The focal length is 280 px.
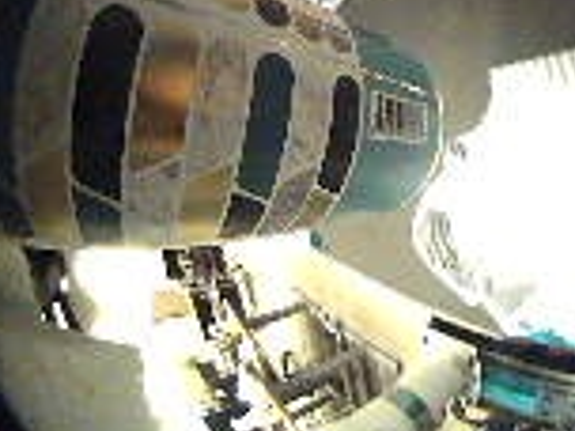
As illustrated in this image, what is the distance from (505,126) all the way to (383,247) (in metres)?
0.34

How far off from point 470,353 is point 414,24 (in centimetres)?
60.2

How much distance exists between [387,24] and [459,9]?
0.15 meters

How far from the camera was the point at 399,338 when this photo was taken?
1668mm

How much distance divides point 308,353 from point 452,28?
3325 millimetres

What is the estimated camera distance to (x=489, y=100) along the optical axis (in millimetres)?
259

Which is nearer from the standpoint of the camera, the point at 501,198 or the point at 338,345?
the point at 501,198

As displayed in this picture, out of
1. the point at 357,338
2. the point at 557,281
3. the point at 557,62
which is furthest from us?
the point at 357,338

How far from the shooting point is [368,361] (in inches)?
80.04

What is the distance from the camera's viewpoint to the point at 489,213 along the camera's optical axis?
229 mm

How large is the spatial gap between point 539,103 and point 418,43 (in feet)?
0.83

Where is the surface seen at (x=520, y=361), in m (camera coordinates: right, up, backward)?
(0.349, -0.297, -0.385)

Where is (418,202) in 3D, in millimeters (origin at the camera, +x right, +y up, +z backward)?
(192, 13, -408)

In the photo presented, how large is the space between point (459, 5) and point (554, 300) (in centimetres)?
40.1

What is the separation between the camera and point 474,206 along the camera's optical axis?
0.24 m

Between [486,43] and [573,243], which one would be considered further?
[486,43]

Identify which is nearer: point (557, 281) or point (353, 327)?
point (557, 281)

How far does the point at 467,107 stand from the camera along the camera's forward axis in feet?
0.96

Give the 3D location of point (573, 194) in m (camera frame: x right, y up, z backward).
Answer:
(0.225, -0.003, -0.156)

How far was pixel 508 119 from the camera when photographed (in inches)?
7.23

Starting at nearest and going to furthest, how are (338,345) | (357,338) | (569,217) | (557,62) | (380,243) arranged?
(557,62)
(569,217)
(380,243)
(357,338)
(338,345)

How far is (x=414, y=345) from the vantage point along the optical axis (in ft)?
5.14

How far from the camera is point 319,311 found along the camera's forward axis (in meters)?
2.51
